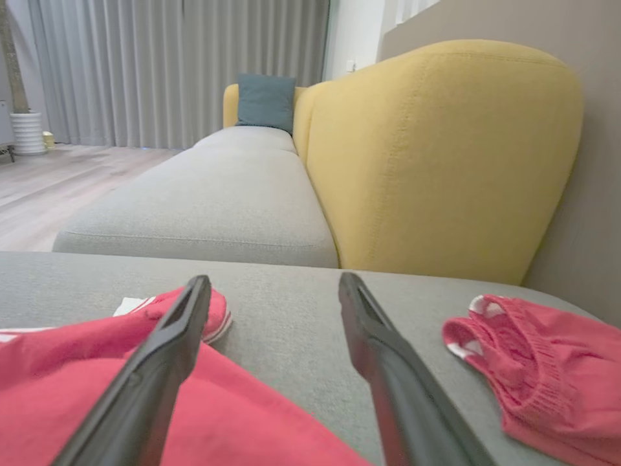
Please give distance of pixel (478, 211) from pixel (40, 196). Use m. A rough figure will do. About 2.2 m apart.
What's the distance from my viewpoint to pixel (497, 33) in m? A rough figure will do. Maybe 0.8 m.
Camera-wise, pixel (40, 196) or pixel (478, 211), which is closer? Pixel (478, 211) is nearer.
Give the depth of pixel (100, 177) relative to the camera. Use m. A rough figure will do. 2.2 m from the camera.
